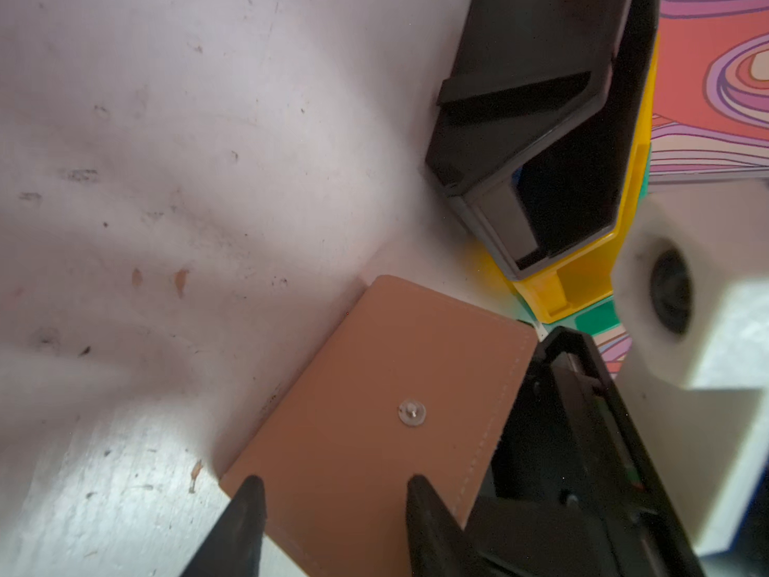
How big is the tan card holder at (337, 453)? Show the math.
True size ≈ 10.2 cm
Edges: (304, 570), (457, 300)
Size in the image = √((457 − 304)² + (570 − 300)²) = 310 px
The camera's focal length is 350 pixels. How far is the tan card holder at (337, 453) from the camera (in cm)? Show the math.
Depth = focal length × true size / size in the image = 350 × 10.2 / 310 = 11.5 cm
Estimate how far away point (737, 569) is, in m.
0.106
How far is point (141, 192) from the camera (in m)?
0.095
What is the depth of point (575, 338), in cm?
14.7
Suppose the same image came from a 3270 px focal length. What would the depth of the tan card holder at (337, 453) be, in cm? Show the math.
Depth = focal length × true size / size in the image = 3270 × 10.2 / 310 = 107.6 cm
